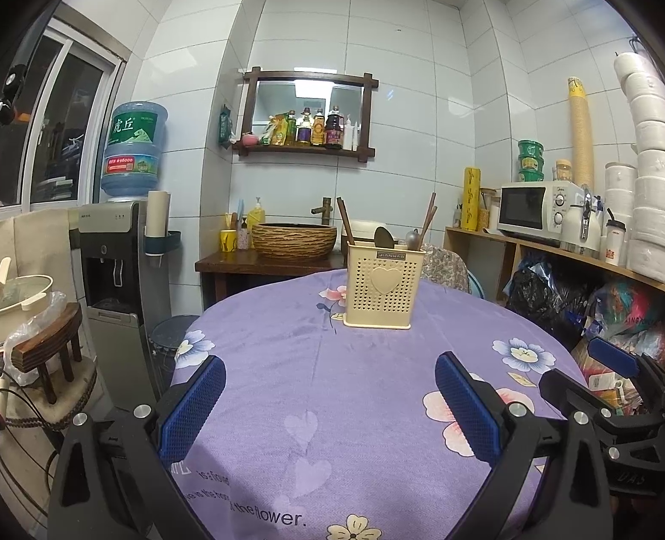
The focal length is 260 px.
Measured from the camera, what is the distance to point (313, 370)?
1.112 feet

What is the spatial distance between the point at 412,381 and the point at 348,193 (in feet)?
4.073

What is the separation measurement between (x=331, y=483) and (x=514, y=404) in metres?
0.183

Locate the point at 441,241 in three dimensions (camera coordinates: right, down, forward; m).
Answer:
(0.682, -0.184, 1.531)

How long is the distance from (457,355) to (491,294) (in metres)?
1.115

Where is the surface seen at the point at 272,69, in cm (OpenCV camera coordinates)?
(-35.7, -121.3, 120.9)

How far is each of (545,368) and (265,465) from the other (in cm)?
46.7

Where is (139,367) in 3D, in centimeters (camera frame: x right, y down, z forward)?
(-77.8, 38.3, 78.8)

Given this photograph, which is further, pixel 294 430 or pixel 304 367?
pixel 304 367

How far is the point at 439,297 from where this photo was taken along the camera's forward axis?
2.257 feet

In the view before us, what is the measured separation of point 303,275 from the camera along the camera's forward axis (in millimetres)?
1007

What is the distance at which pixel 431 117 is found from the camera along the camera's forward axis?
1351 mm

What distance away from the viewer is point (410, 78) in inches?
50.43

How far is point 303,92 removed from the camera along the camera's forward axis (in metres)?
1.269

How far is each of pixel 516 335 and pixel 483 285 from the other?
3.344 ft

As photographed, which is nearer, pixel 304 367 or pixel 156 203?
pixel 304 367

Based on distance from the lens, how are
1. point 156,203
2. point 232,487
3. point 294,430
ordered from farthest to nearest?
point 156,203
point 294,430
point 232,487

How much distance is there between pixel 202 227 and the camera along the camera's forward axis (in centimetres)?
101.6

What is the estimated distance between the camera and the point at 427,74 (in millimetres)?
1277

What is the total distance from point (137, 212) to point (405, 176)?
1.359m

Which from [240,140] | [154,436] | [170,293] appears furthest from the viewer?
[240,140]

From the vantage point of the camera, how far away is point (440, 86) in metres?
1.303

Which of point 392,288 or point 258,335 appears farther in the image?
point 392,288
